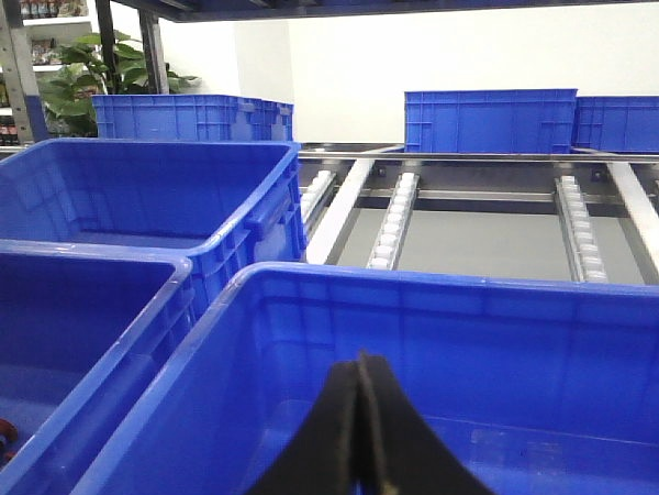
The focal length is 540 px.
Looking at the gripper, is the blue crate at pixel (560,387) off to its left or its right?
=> right
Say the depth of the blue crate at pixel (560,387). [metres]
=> 0.473m
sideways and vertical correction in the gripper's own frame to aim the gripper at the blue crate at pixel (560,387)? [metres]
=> 0.179m right / 0.206m down
